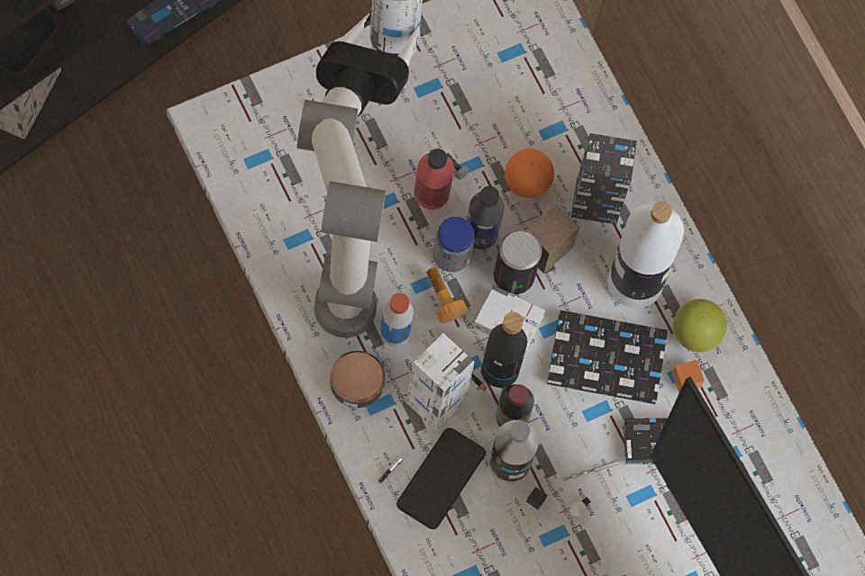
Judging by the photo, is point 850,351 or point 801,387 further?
point 801,387

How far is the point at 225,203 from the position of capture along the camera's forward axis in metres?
4.56

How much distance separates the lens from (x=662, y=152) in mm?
5128

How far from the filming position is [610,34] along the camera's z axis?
5133mm

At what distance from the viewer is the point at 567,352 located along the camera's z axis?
4.49 m

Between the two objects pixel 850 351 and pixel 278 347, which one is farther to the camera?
pixel 278 347

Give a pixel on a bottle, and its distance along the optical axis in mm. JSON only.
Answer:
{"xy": [433, 179], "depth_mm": 4478}

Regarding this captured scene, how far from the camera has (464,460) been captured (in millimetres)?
4434

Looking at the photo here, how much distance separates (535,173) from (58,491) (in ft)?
4.11

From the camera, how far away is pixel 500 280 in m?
4.51

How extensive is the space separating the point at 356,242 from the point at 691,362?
65.9 centimetres

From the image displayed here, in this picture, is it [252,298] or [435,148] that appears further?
[252,298]

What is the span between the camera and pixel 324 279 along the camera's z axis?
4.36m

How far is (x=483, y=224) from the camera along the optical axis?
446.3 cm

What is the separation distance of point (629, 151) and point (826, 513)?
64.0 centimetres

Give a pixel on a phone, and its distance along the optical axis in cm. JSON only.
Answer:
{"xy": [441, 478], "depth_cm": 442.2}

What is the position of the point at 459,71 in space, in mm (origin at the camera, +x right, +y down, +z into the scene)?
(43, -352, 4668)

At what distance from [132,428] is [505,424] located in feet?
3.90

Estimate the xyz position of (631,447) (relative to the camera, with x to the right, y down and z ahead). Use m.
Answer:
(0.307, 0.247, 4.438)
